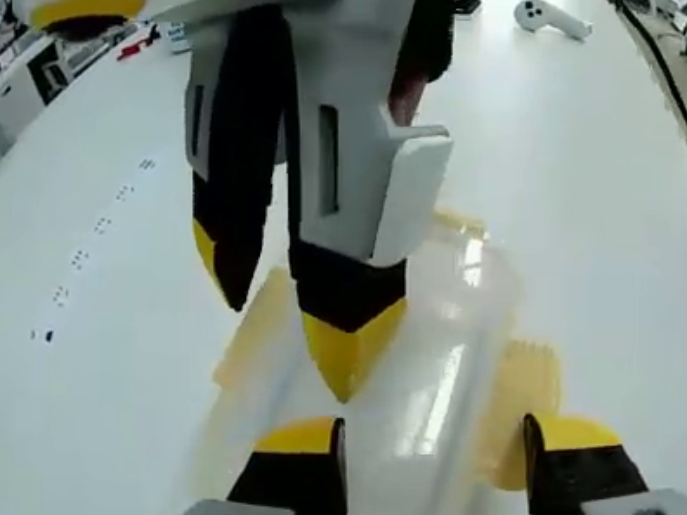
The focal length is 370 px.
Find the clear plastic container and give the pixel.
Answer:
(438, 354)

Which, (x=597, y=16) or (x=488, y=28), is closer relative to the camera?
(x=488, y=28)

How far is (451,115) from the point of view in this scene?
0.339 m

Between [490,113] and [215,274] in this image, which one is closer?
[215,274]

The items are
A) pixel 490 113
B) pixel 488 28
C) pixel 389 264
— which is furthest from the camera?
pixel 488 28

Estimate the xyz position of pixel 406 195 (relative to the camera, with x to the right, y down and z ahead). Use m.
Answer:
(0.014, -0.014, 0.078)

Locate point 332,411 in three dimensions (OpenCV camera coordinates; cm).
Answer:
(-1.0, 9.0, 20.3)

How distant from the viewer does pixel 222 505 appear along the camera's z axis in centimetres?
6.1

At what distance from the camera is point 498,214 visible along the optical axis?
0.868 ft

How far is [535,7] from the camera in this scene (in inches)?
17.31

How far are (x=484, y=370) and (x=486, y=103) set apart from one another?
0.284m

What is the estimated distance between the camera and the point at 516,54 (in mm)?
413

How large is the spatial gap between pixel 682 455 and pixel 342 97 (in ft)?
0.922

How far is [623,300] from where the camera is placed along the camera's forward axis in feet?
0.681

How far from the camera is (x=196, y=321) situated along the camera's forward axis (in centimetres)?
24.9

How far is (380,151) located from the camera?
72mm

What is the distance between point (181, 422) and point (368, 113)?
22.7cm

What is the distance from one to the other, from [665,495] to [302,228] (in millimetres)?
105

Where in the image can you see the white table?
[84,408]
